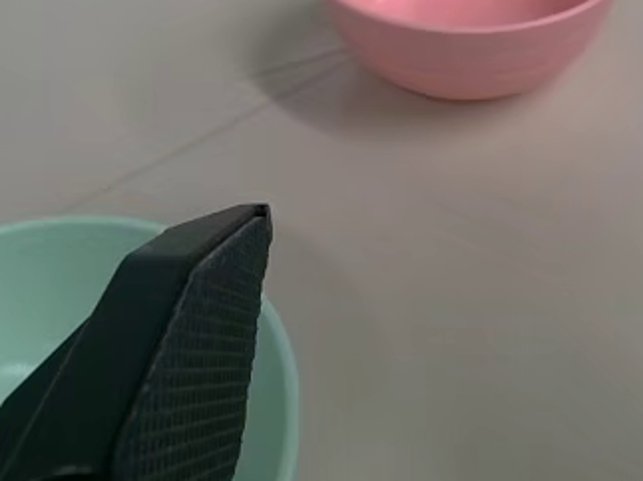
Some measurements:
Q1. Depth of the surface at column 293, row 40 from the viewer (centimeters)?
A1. Roughly 38.1 cm from the viewpoint.

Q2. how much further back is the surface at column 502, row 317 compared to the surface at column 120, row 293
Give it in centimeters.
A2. The surface at column 502, row 317 sits 18.0 cm further back.

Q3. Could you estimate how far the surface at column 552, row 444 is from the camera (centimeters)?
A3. Maybe 21.9 cm.

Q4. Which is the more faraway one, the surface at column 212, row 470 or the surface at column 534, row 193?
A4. The surface at column 534, row 193.

